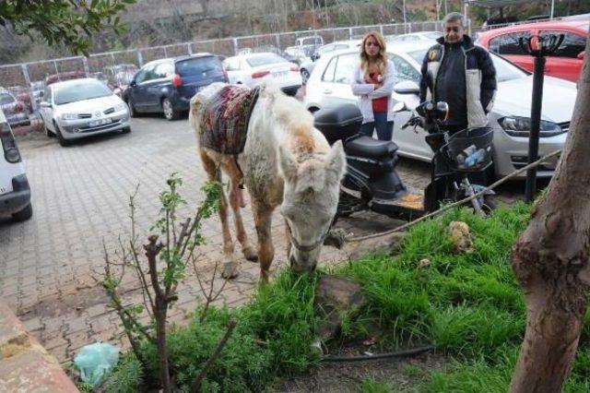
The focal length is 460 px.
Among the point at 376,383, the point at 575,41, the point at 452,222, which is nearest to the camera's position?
the point at 376,383

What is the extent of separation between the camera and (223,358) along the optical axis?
2.65 meters

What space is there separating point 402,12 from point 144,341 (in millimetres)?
48011

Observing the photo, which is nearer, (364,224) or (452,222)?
(452,222)

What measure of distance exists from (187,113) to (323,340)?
14799 millimetres

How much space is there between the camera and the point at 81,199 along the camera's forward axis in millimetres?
8148

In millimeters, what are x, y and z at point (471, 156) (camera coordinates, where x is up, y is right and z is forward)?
(380, 1671, 4352)

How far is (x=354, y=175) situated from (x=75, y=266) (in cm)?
333

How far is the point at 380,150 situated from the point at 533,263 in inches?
125

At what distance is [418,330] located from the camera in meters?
3.10

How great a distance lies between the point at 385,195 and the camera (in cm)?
496

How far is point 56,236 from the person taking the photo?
6367mm

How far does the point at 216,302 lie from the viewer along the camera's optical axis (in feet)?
13.3

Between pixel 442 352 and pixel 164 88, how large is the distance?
15.3 m

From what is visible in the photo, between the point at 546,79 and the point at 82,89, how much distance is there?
1330cm

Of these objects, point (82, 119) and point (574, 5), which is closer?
point (82, 119)

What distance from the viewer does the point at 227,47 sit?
27391 millimetres

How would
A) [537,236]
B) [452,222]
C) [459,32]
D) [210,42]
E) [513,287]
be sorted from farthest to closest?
1. [210,42]
2. [459,32]
3. [452,222]
4. [513,287]
5. [537,236]

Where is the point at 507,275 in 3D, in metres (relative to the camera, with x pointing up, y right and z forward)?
(-0.60, 1.63, 3.52)

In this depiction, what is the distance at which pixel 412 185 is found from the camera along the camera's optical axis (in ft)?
21.6

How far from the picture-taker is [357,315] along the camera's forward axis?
324 cm

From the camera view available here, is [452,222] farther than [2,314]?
Yes

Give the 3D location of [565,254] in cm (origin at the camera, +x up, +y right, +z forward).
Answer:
(-22, 101, 172)
